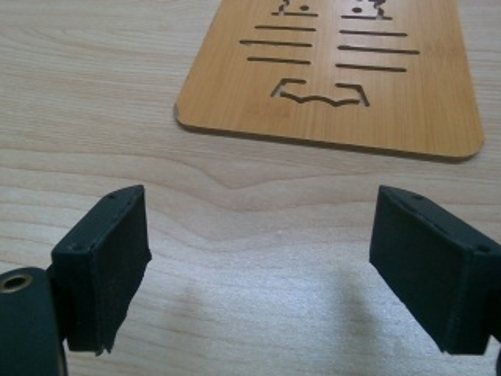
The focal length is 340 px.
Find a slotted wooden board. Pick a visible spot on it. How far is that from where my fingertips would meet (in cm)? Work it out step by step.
Where the fingertips would meet: at (256, 207), depth ≈ 11.2 cm
Slotted wooden board: at (342, 72), depth ≈ 17.5 cm
Ahead = object depth - fingertip depth = 17.5 - 11.2 = 6.3 cm
Right of the fingertips ≈ 4.9 cm
Down from the fingertips ≈ -6.6 cm
Distance = √(ahead² + right² + down²) = √(6.3² + 4.9² + (-6.6)²) = 10.4 cm
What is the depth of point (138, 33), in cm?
21.8
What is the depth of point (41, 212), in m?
0.15
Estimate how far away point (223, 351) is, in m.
0.11
